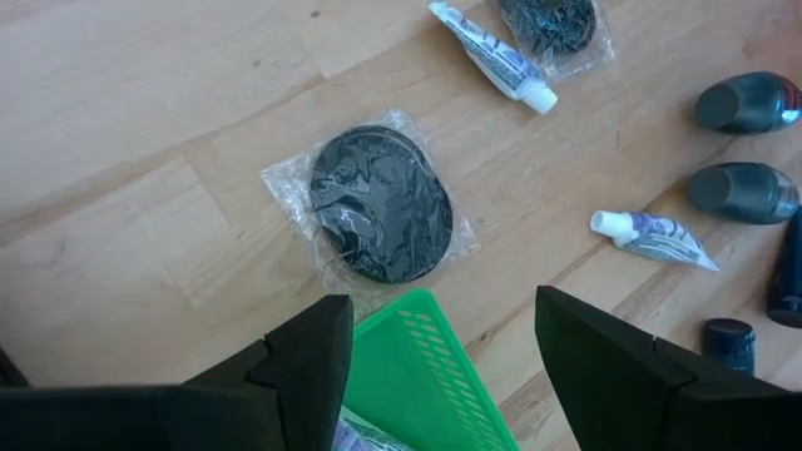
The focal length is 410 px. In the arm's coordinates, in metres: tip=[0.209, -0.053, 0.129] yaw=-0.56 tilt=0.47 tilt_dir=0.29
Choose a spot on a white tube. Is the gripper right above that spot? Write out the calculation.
White tube: pixel (503, 63)
Going straight down, the gripper lands at: (348, 263)
Offset right in the image ≈ 0.095 m
Offset up in the image ≈ 0.123 m
Image right, in the arm's axes = (cos(yaw), sin(yaw)) = (cos(-0.56), sin(-0.56)) = (0.847, -0.531)
Image up, in the arm's axes = (-sin(yaw), cos(yaw)) = (0.531, 0.847)
Move = offset right × image right + offset up × image up = 0.095 × (0.847, -0.531) + 0.123 × (0.531, 0.847) = (0.146, 0.054) m
New position = tip + move = (0.209, -0.053) + (0.146, 0.054) = (0.355, 0.001) m
Distance to move = √(0.146² + 0.054²) = 0.156 m
Lined up (within 0.02 m)? 0.156 ≥ 0.02, so no
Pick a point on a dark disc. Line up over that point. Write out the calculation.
Dark disc: pixel (380, 198)
Going straight down, the gripper lands at: (348, 263)
Offset right in the image ≈ 0.019 m
Offset up in the image ≈ 0.038 m
Image right, in the arm's axes = (cos(yaw), sin(yaw)) = (cos(-0.56), sin(-0.56)) = (0.847, -0.531)
Image up, in the arm's axes = (-sin(yaw), cos(yaw)) = (0.531, 0.847)
Move = offset right × image right + offset up × image up = 0.019 × (0.847, -0.531) + 0.038 × (0.531, 0.847) = (0.036, 0.022) m
New position = tip + move = (0.209, -0.053) + (0.036, 0.022) = (0.245, -0.031) m
Distance to move = √(0.036² + 0.022²) = 0.042 m
Lined up before the move (within 0.02 m)? 0.042 ≥ 0.02, so no
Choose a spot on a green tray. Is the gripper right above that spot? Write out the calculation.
Green tray: pixel (416, 392)
Going straight down, the gripper lands at: (348, 263)
Offset right in the image ≈ 0.042 m
Offset up in the image ≈ -0.082 m
Image right, in the arm's axes = (cos(yaw), sin(yaw)) = (cos(-0.56), sin(-0.56)) = (0.847, -0.531)
Image up, in the arm's axes = (-sin(yaw), cos(yaw)) = (0.531, 0.847)
Move = offset right × image right + offset up × image up = 0.042 × (0.847, -0.531) + (-0.082) × (0.531, 0.847) = (-0.008, -0.092) m
New position = tip + move = (0.209, -0.053) + (-0.008, -0.092) = (0.201, -0.145) m
Distance to move = √((-0.008)² + (-0.092)²) = 0.092 m
Lined up (within 0.02 m)? 0.092 ≥ 0.02, so no
